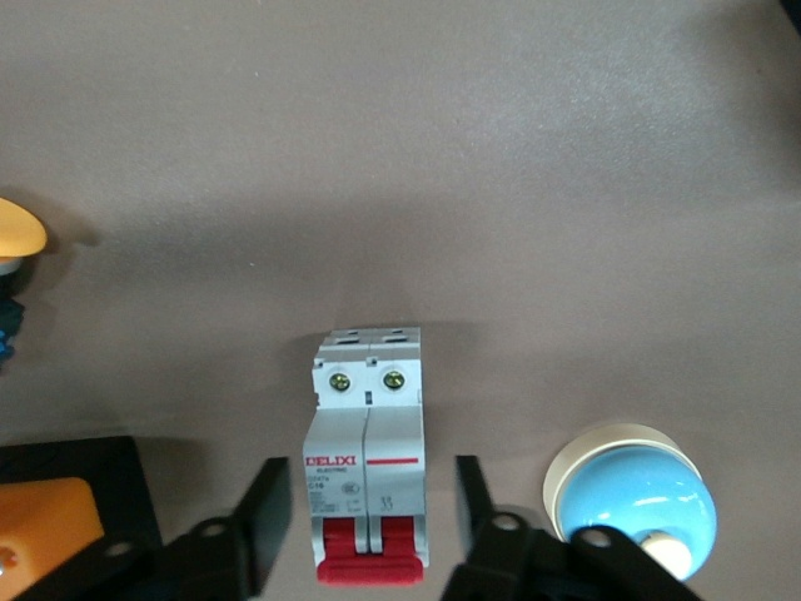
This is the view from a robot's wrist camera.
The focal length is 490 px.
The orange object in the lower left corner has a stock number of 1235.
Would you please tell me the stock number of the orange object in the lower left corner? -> Its stock number is 1235.
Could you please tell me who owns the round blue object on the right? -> I'm sorry, but the photo can't tell me who owns it.
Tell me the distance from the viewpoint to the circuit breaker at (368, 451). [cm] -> About 14.1 cm.
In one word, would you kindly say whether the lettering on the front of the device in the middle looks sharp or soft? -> Soft
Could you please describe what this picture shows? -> A robot gripper's two black fingers are positioned around a white and red circuit breaker on a plain greyish-brown surface, with a round blue and cream object to the right and some yellow, orange and black items to the left.
